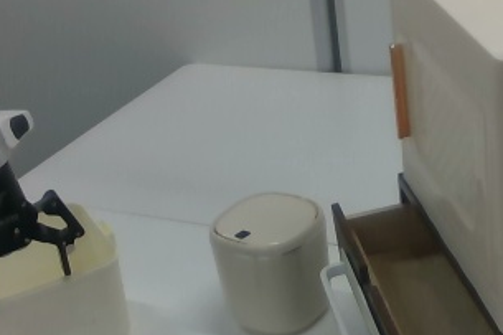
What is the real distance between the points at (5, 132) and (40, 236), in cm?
12.6
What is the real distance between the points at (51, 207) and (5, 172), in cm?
7.1
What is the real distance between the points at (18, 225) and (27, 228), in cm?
1.0
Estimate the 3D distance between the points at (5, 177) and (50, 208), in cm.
6.9
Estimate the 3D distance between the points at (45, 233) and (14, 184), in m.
0.077
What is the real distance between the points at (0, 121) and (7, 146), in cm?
3.0
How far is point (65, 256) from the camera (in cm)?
117.2
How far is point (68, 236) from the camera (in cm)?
115.6
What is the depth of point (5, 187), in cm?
108.0
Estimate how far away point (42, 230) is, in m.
1.151
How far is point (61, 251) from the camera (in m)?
1.163
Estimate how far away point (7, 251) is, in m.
1.134
